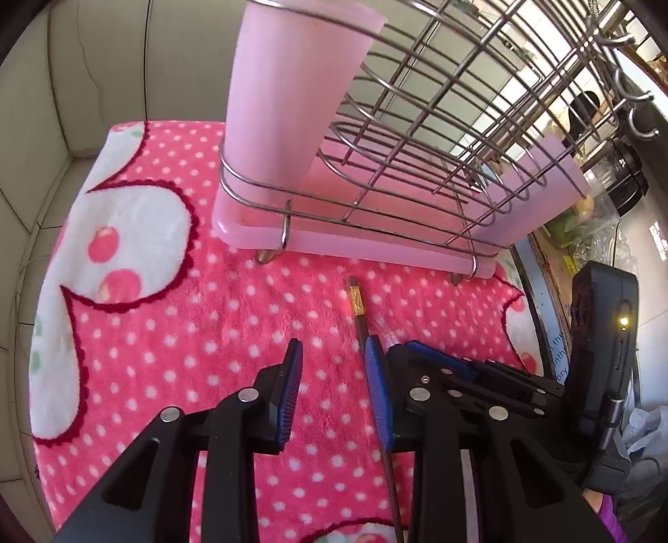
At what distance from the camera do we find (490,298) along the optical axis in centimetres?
27.2

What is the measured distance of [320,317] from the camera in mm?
188

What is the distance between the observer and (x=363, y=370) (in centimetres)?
18.1

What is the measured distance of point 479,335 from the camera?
23.6 centimetres

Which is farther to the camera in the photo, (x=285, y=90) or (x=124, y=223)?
(x=124, y=223)

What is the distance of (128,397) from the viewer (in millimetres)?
113

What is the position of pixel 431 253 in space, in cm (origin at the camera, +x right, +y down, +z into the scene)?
(8.0, -1.5, 20.8)

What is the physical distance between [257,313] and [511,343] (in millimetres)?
270

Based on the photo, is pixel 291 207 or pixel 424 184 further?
pixel 424 184

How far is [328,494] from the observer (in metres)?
0.13

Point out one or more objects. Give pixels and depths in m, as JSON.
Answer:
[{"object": "dark gold-banded chopstick", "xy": [360, 324], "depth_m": 0.189}]

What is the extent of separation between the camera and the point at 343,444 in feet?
0.49

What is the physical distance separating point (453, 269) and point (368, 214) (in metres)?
0.10

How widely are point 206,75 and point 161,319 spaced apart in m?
0.77

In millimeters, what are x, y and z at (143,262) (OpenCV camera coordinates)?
(-137, -7, 155)

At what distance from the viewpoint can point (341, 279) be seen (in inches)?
8.22

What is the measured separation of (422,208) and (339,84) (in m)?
0.15

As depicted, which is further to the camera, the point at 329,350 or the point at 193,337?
the point at 329,350
